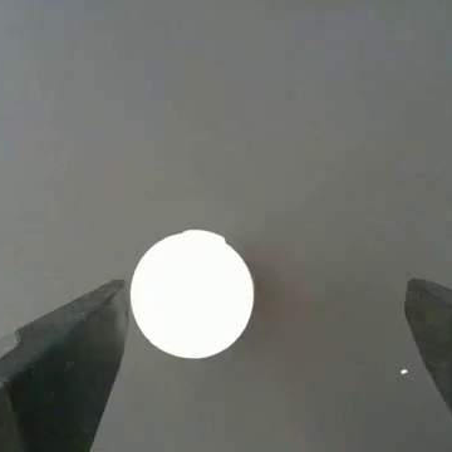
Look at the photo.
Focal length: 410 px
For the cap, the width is 48 mm.
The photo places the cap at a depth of 157 mm.
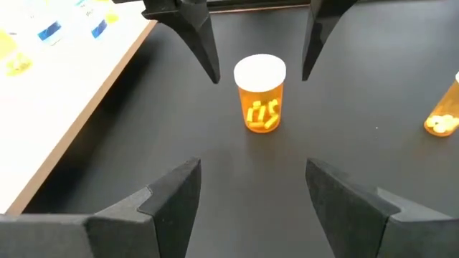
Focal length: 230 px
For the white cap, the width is 45 mm.
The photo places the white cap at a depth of 202 mm.
